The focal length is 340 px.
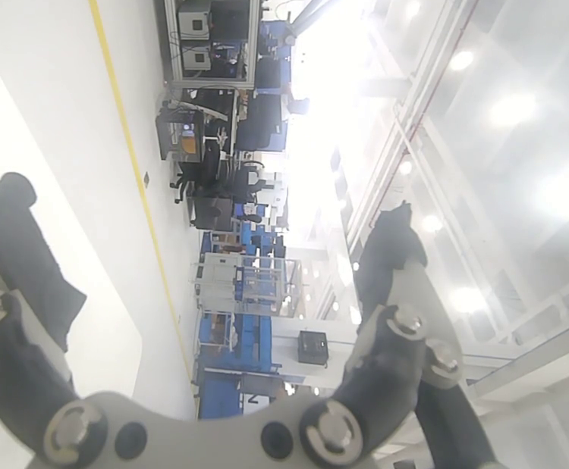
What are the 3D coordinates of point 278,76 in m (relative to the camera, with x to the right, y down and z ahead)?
(-0.097, -1.757, 3.624)

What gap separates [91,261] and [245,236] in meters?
5.250

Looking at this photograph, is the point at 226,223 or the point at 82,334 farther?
the point at 226,223

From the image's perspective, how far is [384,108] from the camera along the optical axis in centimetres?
700.6

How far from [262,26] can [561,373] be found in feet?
17.739

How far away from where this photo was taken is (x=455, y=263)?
20.200 feet

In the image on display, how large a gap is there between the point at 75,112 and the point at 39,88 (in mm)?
308

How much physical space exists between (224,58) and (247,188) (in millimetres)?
1630

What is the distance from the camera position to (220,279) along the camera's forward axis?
5408 millimetres

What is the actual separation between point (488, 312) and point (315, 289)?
8.663ft

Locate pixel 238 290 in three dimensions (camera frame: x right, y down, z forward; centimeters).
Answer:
(-79.8, 87.1, 549.8)

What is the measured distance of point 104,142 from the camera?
6.290 feet

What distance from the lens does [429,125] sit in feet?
22.080

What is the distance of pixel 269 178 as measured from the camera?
472.7 cm

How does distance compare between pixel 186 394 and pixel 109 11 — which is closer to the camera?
pixel 109 11

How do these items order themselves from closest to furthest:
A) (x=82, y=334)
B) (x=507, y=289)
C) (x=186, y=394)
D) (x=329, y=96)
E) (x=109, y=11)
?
(x=82, y=334) < (x=109, y=11) < (x=186, y=394) < (x=507, y=289) < (x=329, y=96)

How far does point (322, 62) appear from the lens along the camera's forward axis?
6.139 m

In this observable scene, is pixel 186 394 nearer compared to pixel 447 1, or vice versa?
pixel 186 394

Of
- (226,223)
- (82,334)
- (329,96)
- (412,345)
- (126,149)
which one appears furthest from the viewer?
(329,96)

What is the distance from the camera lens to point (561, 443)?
4.935 meters

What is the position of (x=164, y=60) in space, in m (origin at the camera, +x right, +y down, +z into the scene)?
(-1.178, -1.713, 2.977)

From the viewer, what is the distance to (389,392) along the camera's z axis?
3.05 inches

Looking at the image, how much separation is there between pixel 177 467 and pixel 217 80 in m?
3.554
